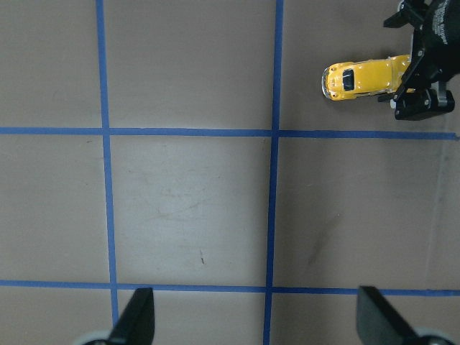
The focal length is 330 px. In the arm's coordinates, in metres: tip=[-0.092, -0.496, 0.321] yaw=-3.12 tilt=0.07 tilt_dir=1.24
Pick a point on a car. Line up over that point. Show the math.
Car: at (347, 80)
Where the gripper would land: (245, 175)
Offset right in the picture ≈ 0.122 m
Offset up in the picture ≈ 0.125 m
Picture right, in the arm's axes = (cos(yaw), sin(yaw)) = (cos(-3.12), sin(-3.12)) = (-1.000, -0.022)
Picture up, in the arm's axes = (-sin(yaw), cos(yaw)) = (0.022, -1.000)
Move = offset right * picture right + offset up * picture up = 0.122 * (-1.000, -0.022) + 0.125 * (0.022, -1.000) = (-0.119, -0.128) m
New position = tip + move = (-0.092, -0.496) + (-0.119, -0.128) = (-0.211, -0.624) m
Length of the move = sqrt((-0.119)^2 + (-0.128)^2) = 0.175 m
Lined up before the move (within 0.02 m)? 0.175 >= 0.02, so no
